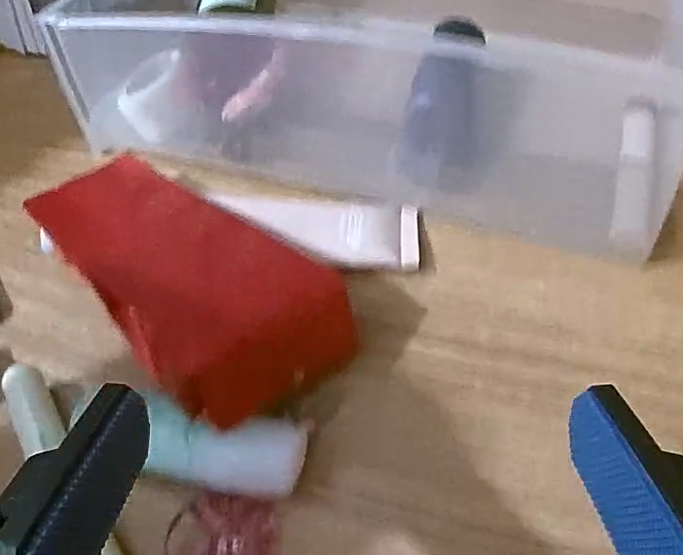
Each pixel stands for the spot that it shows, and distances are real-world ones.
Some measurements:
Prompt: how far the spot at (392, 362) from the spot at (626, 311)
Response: 3.1in

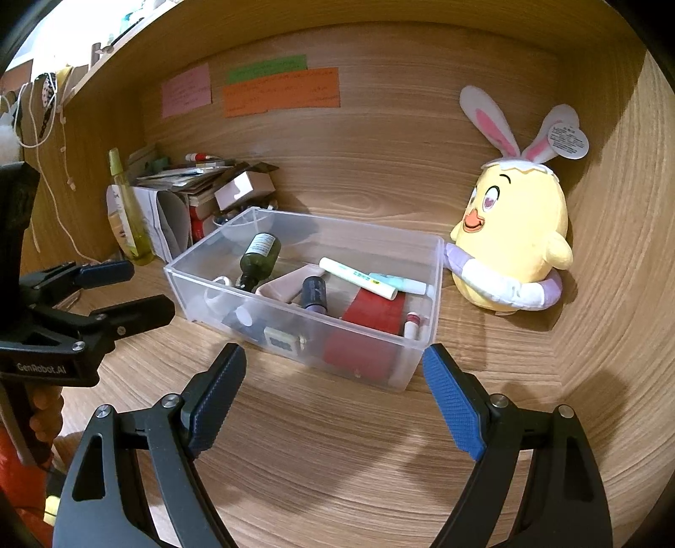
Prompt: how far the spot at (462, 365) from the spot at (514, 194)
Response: 6.9in

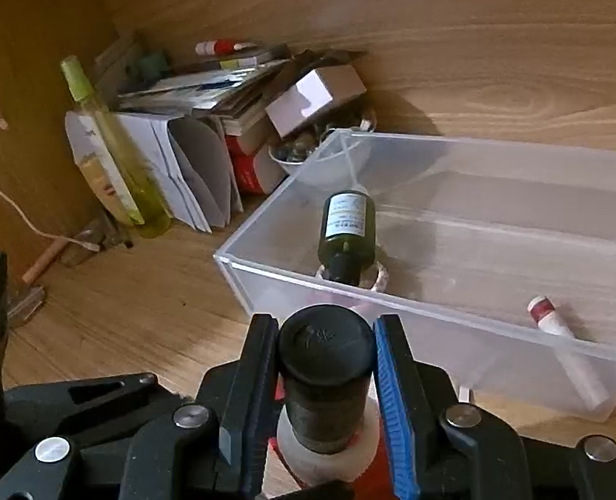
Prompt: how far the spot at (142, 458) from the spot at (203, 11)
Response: 20.4in

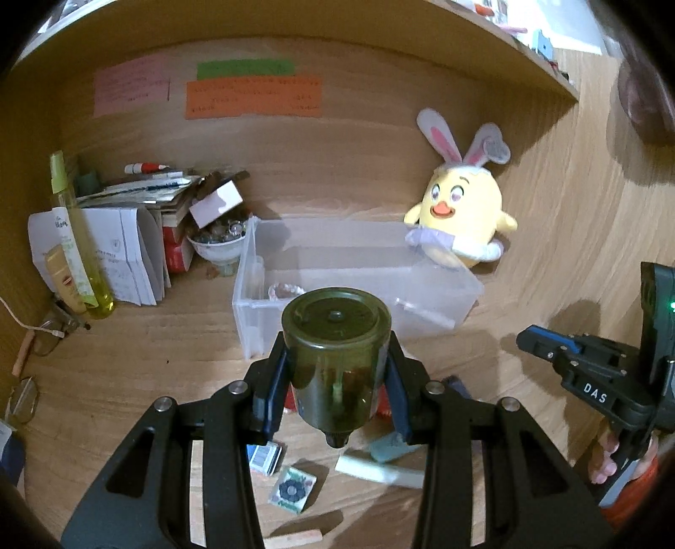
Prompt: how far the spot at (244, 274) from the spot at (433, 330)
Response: 8.5in

